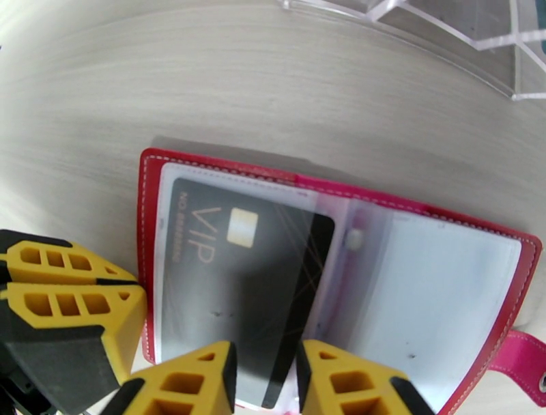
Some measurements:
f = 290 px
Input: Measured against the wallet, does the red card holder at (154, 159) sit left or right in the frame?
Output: left
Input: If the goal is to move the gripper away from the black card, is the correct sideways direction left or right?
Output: right
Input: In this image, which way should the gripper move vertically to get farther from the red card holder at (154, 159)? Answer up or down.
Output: down
